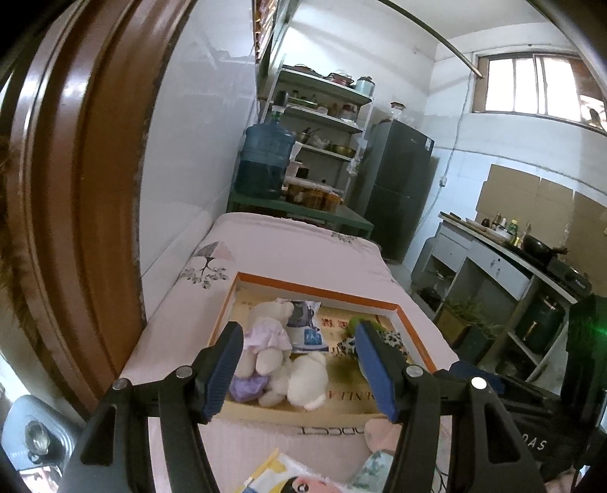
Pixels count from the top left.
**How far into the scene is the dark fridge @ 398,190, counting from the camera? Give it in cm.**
It's roughly 218.2 cm from the lens.

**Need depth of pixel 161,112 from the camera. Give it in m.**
Somewhere near 0.168 m.

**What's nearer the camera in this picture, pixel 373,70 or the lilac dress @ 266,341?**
The lilac dress @ 266,341.

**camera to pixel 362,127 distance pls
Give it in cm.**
208.4 cm or so.

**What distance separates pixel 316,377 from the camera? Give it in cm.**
It's about 20.6 cm away.

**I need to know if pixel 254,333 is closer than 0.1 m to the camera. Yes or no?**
No

